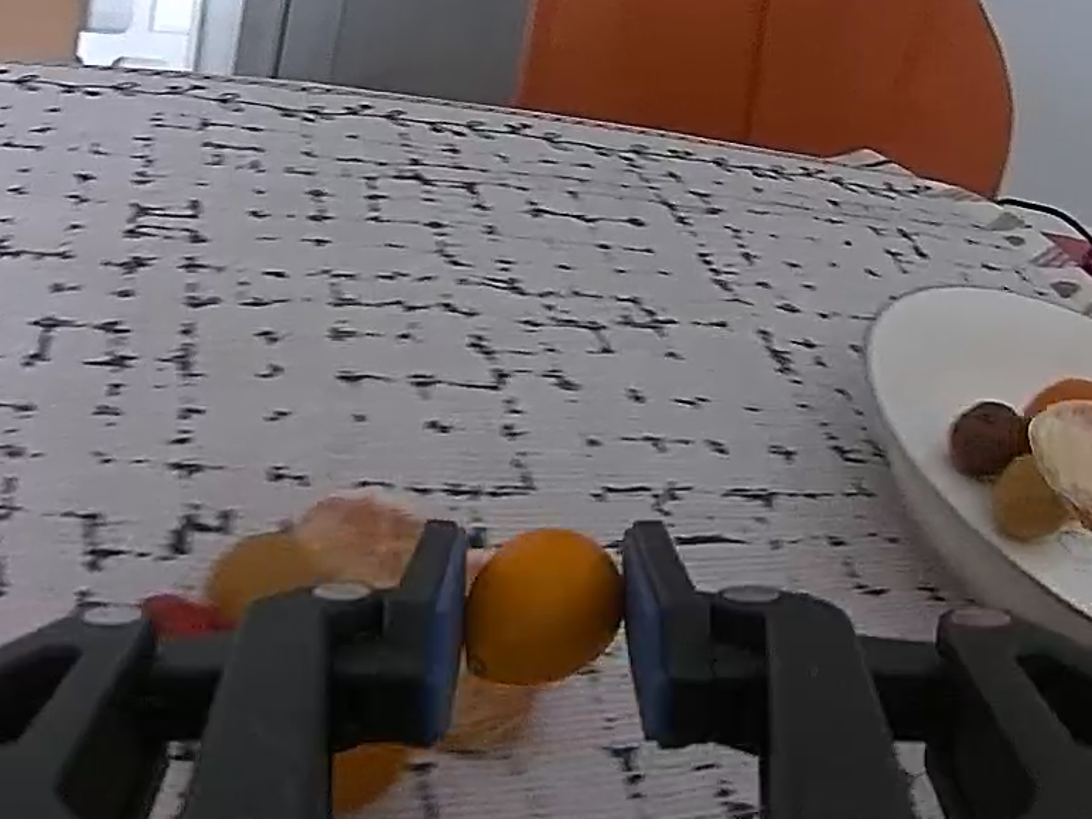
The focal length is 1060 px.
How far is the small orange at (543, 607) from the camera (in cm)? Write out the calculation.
Actual size ~ 2.1 cm
Edge pixels: (543, 529), (543, 683)
Size in pixels = 683 - 529 = 154 px
Depth = focal length * actual size / size in pixels = 1060 * 2.1 / 154 = 14.5 cm
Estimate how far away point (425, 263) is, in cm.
36.0
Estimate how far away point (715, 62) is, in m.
0.809
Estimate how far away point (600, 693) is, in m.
0.222
